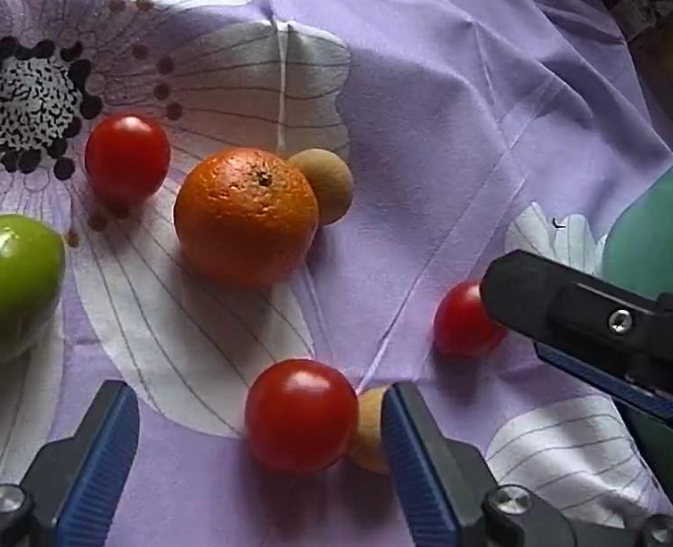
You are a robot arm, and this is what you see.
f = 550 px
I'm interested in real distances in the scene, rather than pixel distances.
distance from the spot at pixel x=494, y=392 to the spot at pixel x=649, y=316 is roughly 11.5 centimeters
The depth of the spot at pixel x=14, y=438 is 11.6 centimeters.
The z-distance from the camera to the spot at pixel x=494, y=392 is 20.1 centimeters.
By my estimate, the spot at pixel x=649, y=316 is 9.2 centimeters from the camera.
